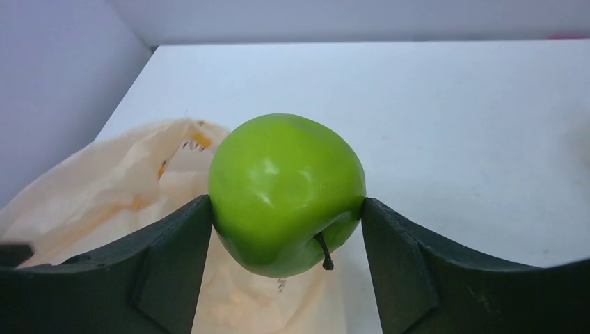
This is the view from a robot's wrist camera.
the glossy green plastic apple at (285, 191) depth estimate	4.7 inches
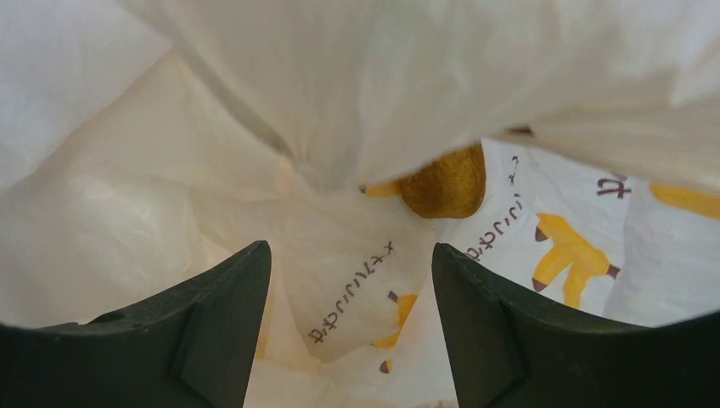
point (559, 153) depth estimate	11.1 inches
